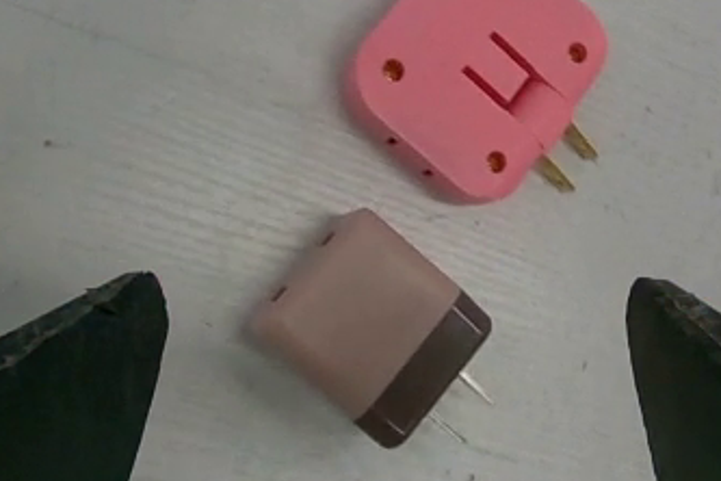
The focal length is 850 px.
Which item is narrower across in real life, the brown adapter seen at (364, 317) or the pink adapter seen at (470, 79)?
brown adapter

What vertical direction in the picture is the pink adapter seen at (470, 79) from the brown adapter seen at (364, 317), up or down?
up

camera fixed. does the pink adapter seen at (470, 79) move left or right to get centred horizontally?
left

